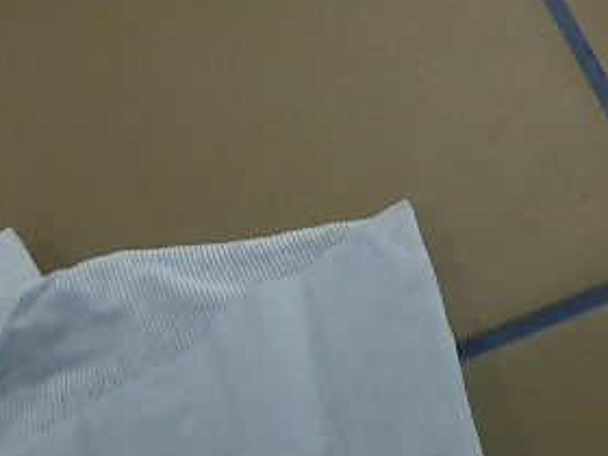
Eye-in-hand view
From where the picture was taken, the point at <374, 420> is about 43.6 centimeters away.
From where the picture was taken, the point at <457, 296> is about 46.3 centimeters away.
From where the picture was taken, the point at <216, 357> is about 47.6 centimeters away.
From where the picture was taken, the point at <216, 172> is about 53.6 centimeters away.
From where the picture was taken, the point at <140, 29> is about 60.3 centimeters away.
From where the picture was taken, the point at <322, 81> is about 54.9 centimeters away.
